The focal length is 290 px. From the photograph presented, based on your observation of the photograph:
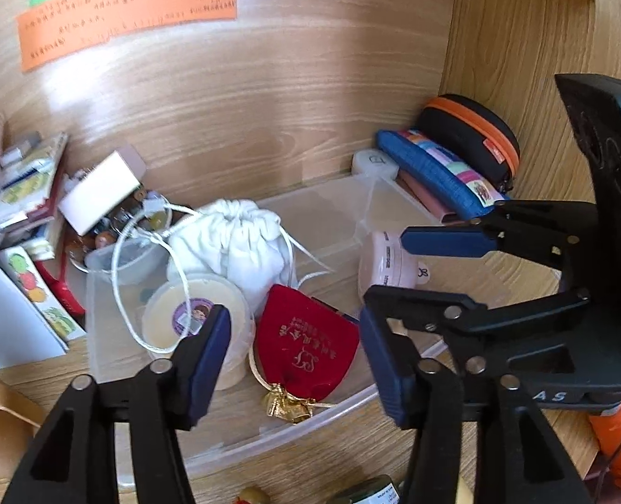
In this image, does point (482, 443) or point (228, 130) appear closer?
point (482, 443)

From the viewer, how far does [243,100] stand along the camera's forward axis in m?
0.26

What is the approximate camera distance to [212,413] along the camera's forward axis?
0.563ft

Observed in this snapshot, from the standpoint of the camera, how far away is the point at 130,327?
0.13 m

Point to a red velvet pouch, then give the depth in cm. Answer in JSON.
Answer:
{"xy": [308, 343], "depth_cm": 17.8}

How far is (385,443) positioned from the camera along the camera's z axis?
0.540 feet

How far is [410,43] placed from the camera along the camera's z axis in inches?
11.53

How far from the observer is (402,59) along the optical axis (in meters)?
0.31

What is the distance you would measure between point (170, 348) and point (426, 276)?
198 mm

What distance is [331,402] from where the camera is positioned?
0.18 m

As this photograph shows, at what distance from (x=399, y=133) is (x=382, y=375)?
34.7cm

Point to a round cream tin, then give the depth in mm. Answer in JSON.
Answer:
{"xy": [194, 309], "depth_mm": 158}

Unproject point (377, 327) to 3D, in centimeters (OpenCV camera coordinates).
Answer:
(2.5, 2.8, 10.0)

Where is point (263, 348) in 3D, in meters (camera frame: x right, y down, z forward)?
(-0.030, 0.063, 0.175)

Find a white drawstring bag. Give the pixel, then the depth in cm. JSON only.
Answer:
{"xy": [240, 244], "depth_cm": 16.1}

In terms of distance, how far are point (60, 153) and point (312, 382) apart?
25.7cm

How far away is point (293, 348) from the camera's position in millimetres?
174

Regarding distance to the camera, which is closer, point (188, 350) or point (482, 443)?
point (482, 443)

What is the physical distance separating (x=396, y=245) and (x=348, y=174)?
215 mm
